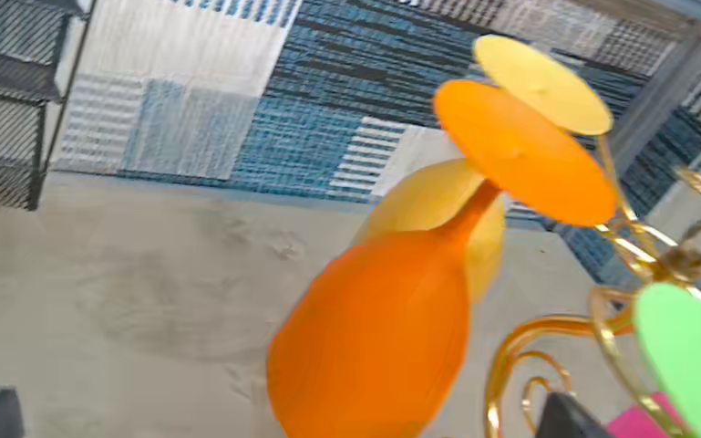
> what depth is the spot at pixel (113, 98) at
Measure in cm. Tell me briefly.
The spot at pixel (113, 98) sits 59 cm from the camera.
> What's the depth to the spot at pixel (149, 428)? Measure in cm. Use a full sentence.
From the viewpoint of this photo, the spot at pixel (149, 428) is 48 cm away.
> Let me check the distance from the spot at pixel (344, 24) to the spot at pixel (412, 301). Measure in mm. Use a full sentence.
The vector from the spot at pixel (344, 24) to the spot at pixel (412, 301) has a length of 430 mm.
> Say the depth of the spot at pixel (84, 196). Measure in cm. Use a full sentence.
From the viewpoint of this photo, the spot at pixel (84, 196) is 59 cm away.
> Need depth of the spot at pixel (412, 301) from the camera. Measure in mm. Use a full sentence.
The spot at pixel (412, 301) has a depth from the camera of 279 mm.
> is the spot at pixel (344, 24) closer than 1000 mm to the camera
Yes
